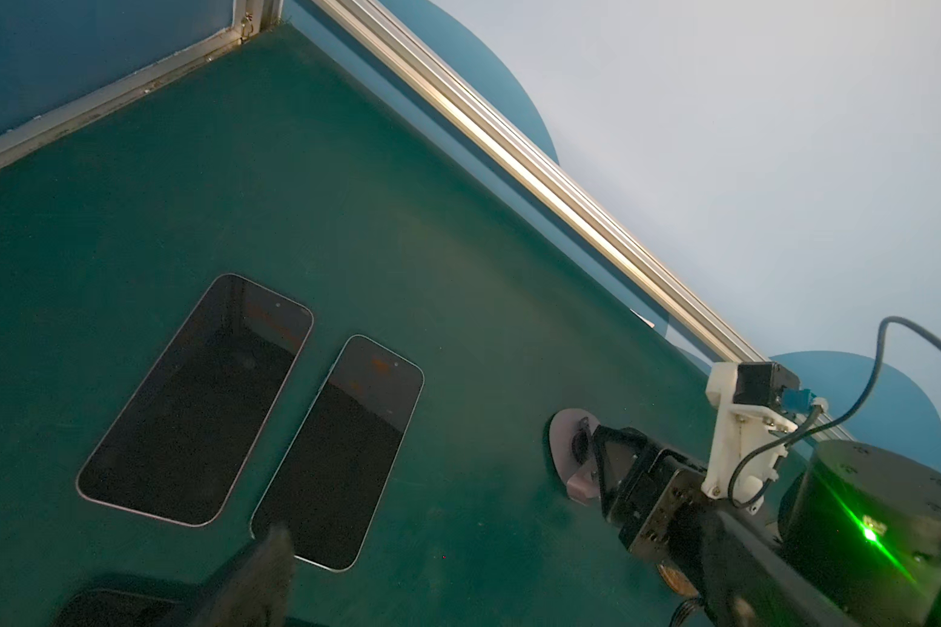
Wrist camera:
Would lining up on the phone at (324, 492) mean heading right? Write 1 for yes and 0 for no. 0
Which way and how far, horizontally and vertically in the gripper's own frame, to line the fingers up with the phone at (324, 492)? left 11.3cm and down 14.1cm
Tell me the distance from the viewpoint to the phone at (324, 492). 27.3cm
